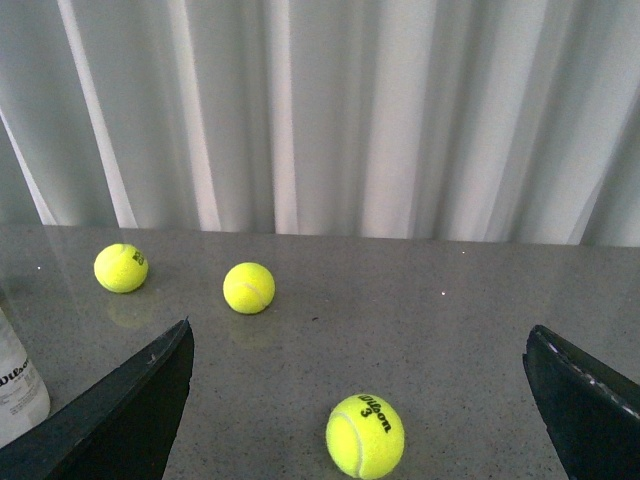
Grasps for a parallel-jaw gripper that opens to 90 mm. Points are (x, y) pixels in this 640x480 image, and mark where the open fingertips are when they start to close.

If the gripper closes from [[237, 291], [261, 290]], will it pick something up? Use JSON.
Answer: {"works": false, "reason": "too_narrow"}

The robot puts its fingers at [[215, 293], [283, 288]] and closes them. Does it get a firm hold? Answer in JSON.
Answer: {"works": true}

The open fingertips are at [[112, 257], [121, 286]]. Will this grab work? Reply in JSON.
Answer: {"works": true}

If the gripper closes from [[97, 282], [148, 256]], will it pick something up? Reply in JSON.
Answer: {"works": true}

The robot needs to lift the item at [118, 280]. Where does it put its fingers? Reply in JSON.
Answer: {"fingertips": [[89, 274], [150, 265]]}

